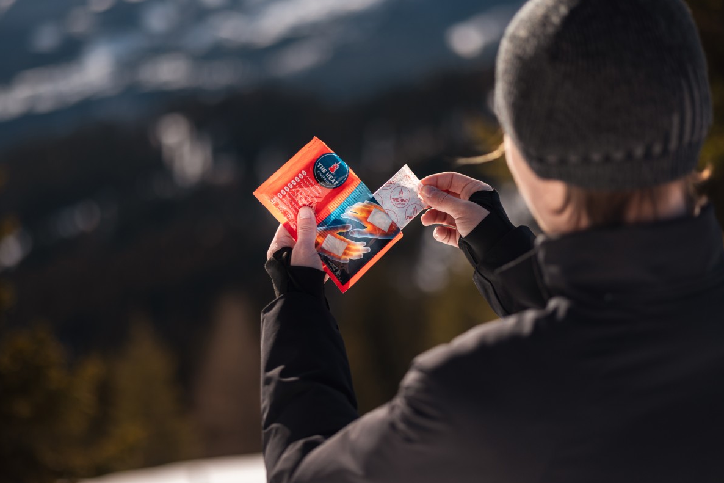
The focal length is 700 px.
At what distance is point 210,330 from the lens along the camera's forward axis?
30743 mm

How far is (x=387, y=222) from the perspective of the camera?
1549 mm

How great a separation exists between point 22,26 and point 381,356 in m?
56.0

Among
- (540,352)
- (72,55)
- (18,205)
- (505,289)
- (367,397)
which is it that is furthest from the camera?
(72,55)

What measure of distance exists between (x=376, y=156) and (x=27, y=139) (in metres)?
28.5

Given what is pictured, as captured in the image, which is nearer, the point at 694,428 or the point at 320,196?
the point at 694,428

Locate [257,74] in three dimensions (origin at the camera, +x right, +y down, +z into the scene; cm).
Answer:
(-1170, -1880, 7815)

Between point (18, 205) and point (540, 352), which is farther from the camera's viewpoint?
point (18, 205)

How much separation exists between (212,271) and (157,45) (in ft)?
164

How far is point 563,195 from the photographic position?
0.88 m

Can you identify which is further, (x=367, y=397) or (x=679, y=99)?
(x=367, y=397)

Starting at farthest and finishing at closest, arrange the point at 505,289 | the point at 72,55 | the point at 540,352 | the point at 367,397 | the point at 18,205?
the point at 72,55 → the point at 18,205 → the point at 367,397 → the point at 505,289 → the point at 540,352

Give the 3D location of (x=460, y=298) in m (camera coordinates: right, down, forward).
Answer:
(2.74, 1.59, 19.49)

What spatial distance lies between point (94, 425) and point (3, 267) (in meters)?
17.6

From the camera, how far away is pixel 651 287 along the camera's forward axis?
82 cm

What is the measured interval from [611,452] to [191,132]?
5919cm

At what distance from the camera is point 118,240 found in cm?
4779

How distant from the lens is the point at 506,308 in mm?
1367

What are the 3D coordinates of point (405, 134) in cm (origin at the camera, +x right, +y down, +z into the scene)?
(289, -719, 4699)

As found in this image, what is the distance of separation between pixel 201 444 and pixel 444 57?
4786 centimetres

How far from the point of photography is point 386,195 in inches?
60.6

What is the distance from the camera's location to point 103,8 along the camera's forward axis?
6720cm

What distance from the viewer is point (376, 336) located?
22.4 meters
